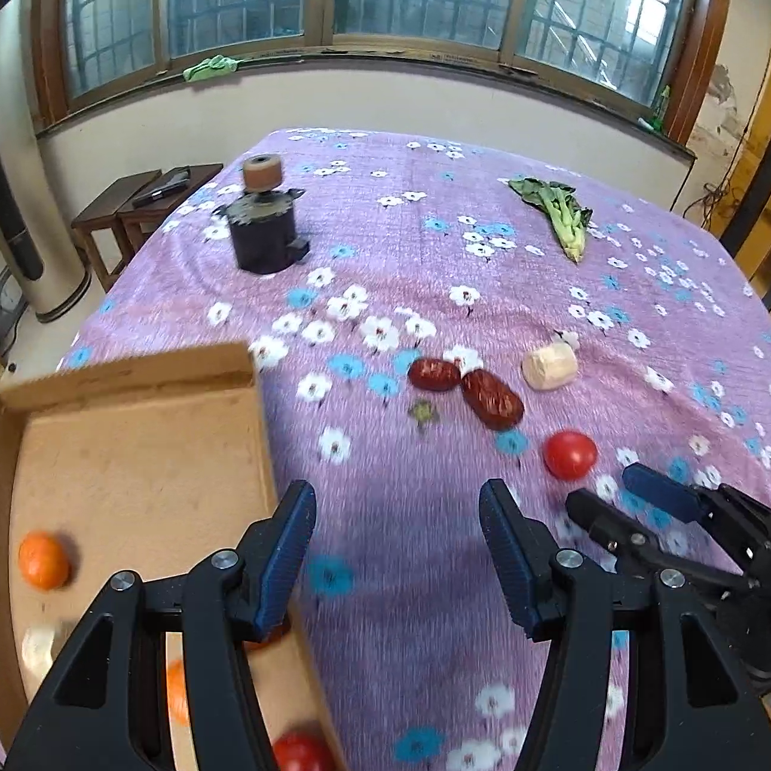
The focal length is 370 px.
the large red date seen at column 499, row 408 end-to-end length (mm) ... 43
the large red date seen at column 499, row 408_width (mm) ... 25
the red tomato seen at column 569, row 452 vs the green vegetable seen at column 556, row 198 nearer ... red tomato
